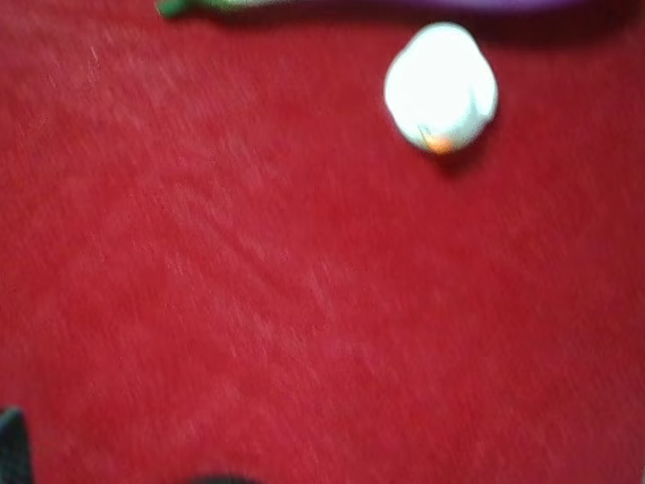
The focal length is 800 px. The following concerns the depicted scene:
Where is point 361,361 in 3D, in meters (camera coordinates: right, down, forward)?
(0.018, 0.054, 0.363)

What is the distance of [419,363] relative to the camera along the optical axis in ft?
1.187

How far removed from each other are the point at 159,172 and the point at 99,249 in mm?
45

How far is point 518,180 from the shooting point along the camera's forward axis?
36.1 centimetres

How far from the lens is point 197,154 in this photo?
0.370 m

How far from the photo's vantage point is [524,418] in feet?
1.175

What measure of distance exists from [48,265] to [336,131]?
5.76 inches

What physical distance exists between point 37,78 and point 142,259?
9.7 cm

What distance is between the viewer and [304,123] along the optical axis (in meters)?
0.368

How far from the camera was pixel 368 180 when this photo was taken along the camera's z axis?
36.5cm

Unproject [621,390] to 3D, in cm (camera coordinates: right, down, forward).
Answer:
(13.1, 6.5, 35.6)

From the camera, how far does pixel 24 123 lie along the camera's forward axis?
0.375m

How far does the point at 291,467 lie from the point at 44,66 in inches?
8.51

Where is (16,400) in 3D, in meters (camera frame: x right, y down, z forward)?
(-0.141, 0.073, 0.372)

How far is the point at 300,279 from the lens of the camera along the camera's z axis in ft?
1.201

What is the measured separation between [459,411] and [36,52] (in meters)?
0.254

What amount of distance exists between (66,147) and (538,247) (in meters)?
0.220

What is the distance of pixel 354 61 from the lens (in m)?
0.367
